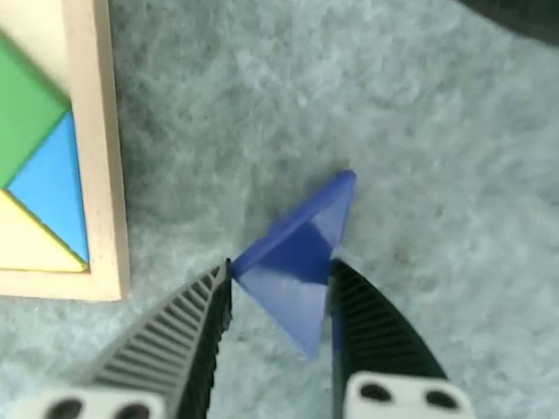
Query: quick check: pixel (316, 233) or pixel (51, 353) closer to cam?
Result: pixel (316, 233)
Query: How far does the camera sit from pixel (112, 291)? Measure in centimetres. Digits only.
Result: 14
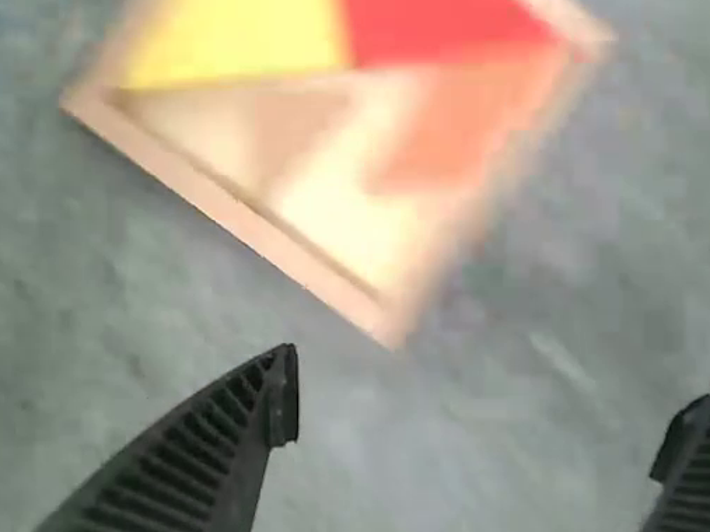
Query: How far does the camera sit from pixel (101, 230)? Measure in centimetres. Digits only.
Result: 21
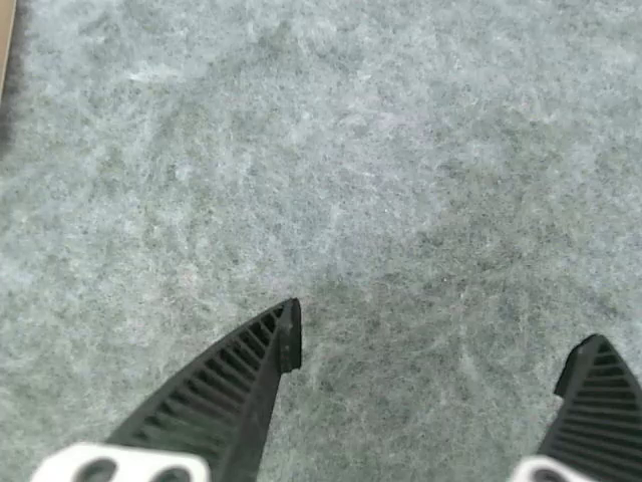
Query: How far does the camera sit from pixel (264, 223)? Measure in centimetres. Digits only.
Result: 15
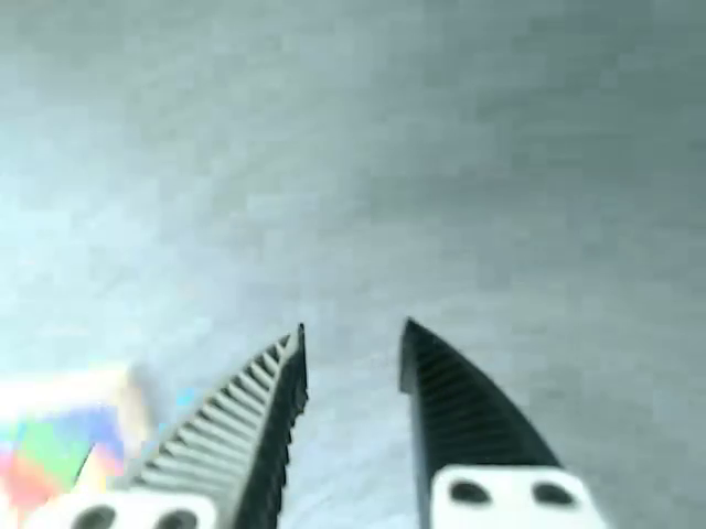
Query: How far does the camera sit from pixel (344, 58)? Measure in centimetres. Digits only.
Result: 16
